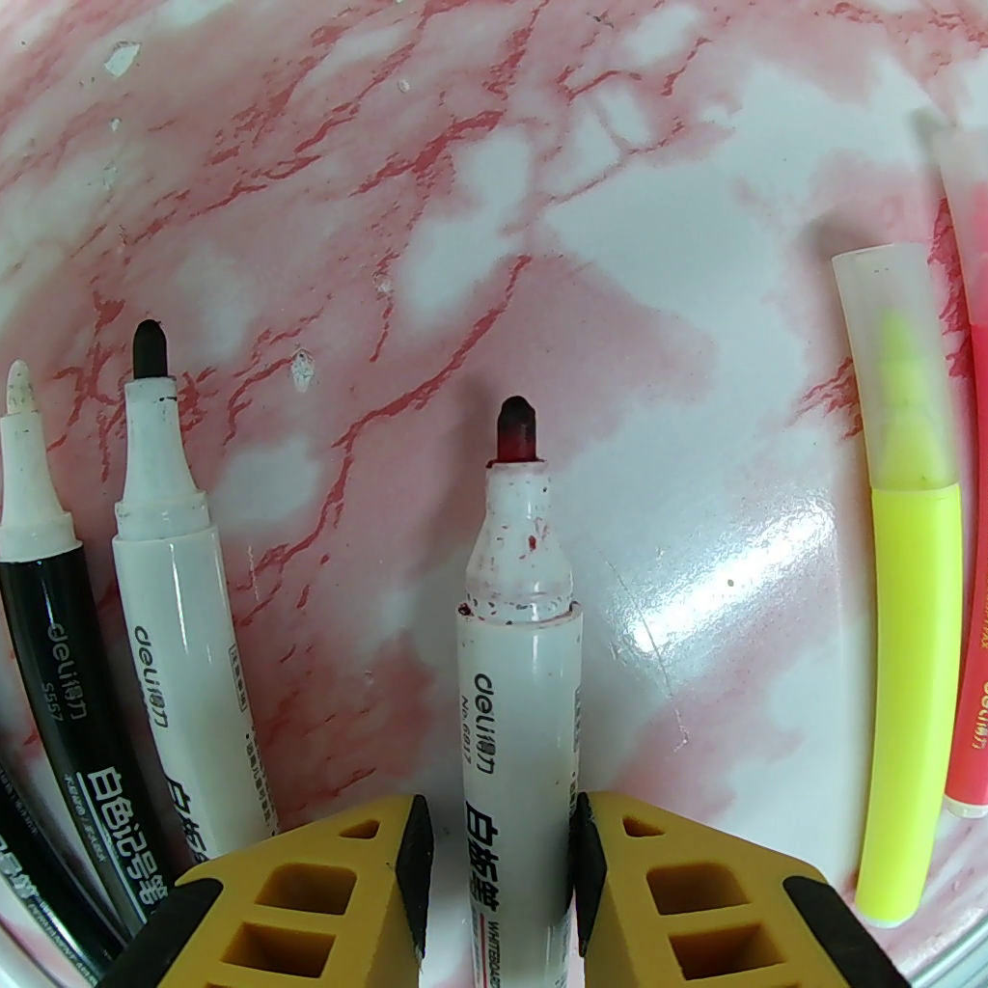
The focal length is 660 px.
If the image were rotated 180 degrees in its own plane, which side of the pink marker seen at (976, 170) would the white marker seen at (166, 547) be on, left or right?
right
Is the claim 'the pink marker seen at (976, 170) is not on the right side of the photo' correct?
no
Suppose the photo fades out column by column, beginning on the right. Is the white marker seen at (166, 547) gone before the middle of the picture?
no
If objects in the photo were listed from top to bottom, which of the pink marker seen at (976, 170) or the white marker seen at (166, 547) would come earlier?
the pink marker
